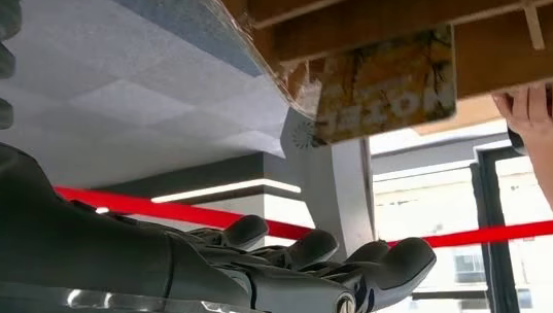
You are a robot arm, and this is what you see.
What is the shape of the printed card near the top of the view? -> Rectangular with rounded corners.
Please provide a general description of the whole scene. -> The view looks upward inside a room, with dark robotic fingers extending across the lower part and a printed card beneath a light brown, slatted structure above. A red band stretches across the background, in front of a grey panelled ceiling, a strip of lighting and bright windows. Part of a person's hand is visible at the right edge.
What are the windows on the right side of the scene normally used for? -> They are normally used to let daylight into a room and to allow people to see outside.
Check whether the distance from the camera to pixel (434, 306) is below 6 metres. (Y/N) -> Y.
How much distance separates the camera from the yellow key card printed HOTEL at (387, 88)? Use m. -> Approx. 0.16 metres.
